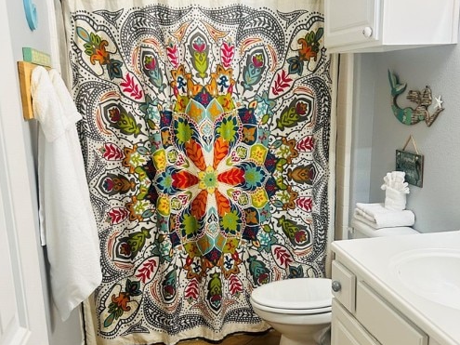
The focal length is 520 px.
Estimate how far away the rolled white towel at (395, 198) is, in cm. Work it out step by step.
Edge pixels: (383, 191), (408, 191)
True size: about 10.9 cm
Apparent size = 408 - 383 = 25 px
Depth = focal length * true size / apparent size = 520 * 10.9 / 25 = 226.7 cm
